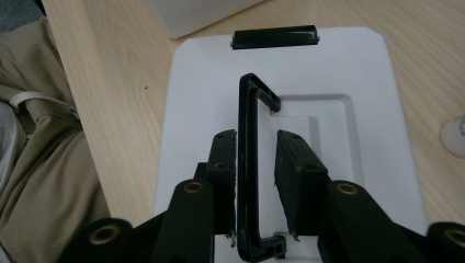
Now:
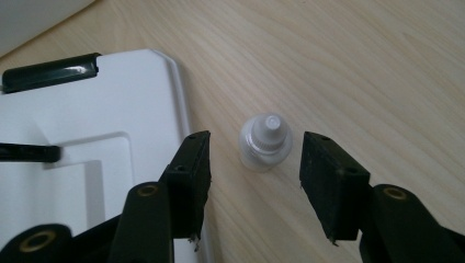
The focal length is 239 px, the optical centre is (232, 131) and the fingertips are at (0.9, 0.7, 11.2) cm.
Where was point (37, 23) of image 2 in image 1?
out of view
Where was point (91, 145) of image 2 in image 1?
[309, 102]
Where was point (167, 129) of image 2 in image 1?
[389, 98]
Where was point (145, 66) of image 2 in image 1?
[364, 41]
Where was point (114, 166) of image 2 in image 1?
[330, 124]
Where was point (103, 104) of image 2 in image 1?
[324, 69]
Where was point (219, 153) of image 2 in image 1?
[417, 134]
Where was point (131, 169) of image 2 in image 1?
[347, 130]
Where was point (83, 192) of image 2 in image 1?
[308, 141]
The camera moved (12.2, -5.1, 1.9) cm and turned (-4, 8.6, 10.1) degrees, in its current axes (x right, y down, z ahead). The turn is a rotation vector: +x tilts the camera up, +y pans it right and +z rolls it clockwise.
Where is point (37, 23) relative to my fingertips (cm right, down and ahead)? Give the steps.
Match in image 1: out of view, so can't triangulate
Estimated depth ≈ 19.6 cm
Right of the camera = (x - centre x) * depth / focal length = (37 - 232) * 19.6 / 239 = -16.0 cm
Down from the camera = (y - centre y) * depth / focal length = (23 - 131) * 19.6 / 239 = -8.9 cm
Offset = (right, down, depth) - fingertips = (-16.0, -8.9, 19.6) - (0.9, 0.7, 11.2) = (-16.9, -9.6, 8.4) cm
If I closed now, would that point be between the fingertips? no
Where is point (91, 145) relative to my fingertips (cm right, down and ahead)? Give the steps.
Match in image 1: (309, 102)
Lens distortion: small
With the camera's turn undone = (309, 102) rotated by (4, -8.6, -10.1) degrees = (264, 77)
Parallax in x = 264 - 91 = 173 px
Pixels from centre = 264 - 232 = 32 px
Depth = (focal length * move right - pixels from centre * move ahead) / parallax = (239 * 12.2 - 32 * 1.9) / 173 = (2915.8 - 60.8) / 173 = 2855 / 173 = 16.5 cm
Right of the camera = (x - centre x) * depth / focal length = (91 - 232) * 16.5 / 239 = -9.7 cm
Down from the camera = (y - centre y) * depth / focal length = (145 - 131) * 16.5 / 239 = 1.0 cm
Offset = (right, down, depth) - fingertips = (-9.7, 1.0, 16.5) - (0.9, 0.7, 11.2) = (-10.6, 0.3, 5.3) cm
If I closed now, would that point be between the fingertips? no
